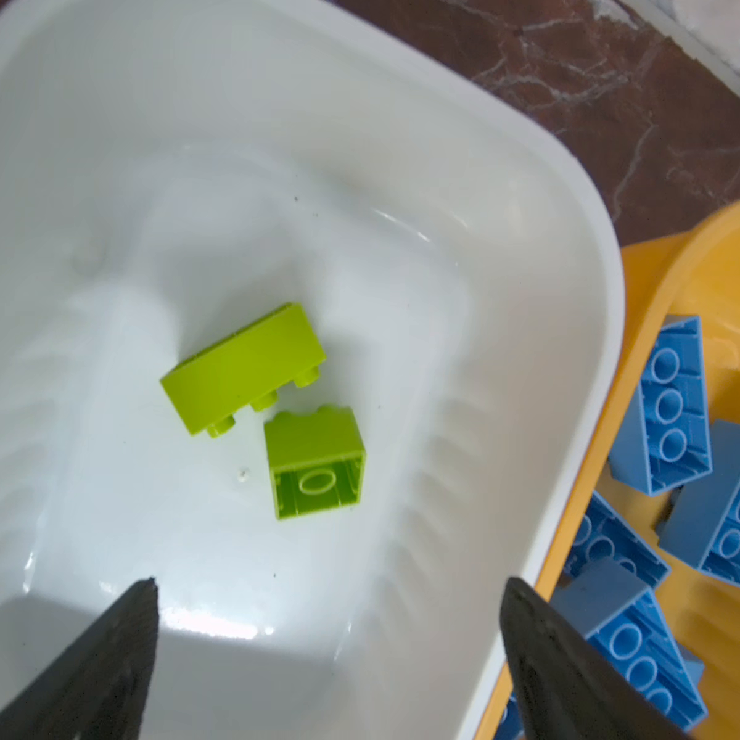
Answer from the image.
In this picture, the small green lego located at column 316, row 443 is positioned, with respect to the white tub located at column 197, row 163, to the right.
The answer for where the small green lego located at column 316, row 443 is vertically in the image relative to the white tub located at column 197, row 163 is down.
